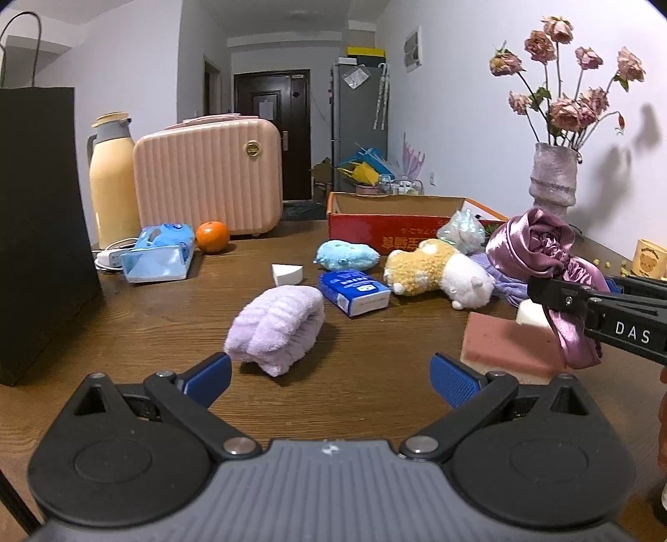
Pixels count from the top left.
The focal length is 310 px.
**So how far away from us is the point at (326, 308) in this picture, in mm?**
360 mm

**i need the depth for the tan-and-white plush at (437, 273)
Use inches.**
14.3 in

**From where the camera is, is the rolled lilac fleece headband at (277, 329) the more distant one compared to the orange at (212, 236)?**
Nope

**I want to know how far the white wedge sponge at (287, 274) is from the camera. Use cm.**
40.5 cm

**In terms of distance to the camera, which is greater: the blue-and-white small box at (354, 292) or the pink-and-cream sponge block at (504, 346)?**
The blue-and-white small box

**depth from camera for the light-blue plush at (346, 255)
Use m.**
0.430 m

